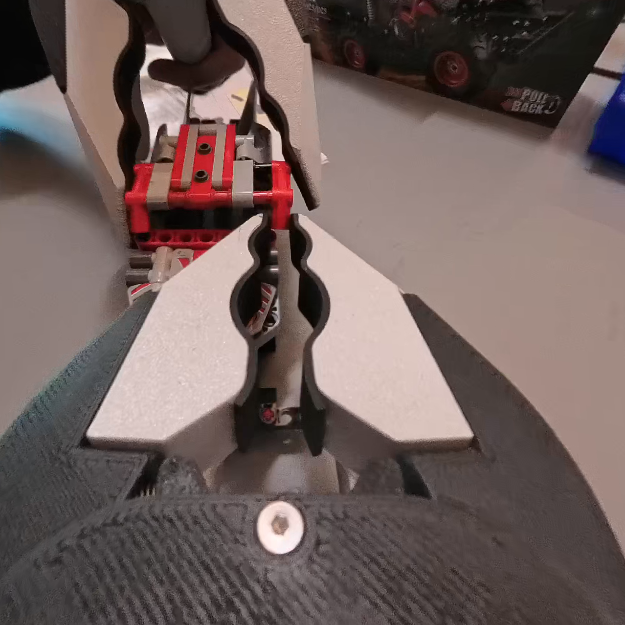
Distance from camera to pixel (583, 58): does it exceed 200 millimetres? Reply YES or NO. YES
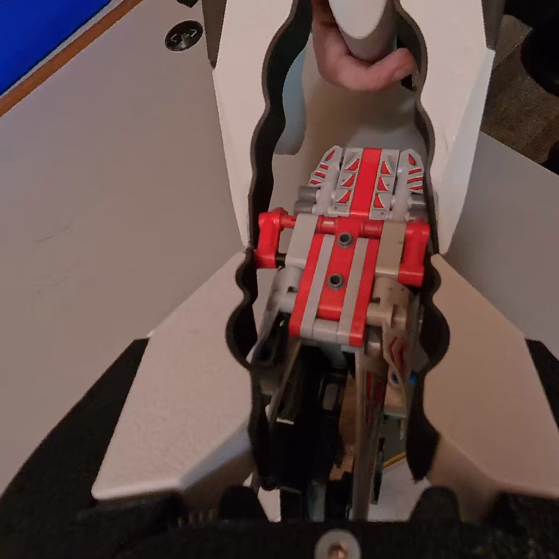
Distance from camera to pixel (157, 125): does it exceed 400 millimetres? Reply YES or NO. NO
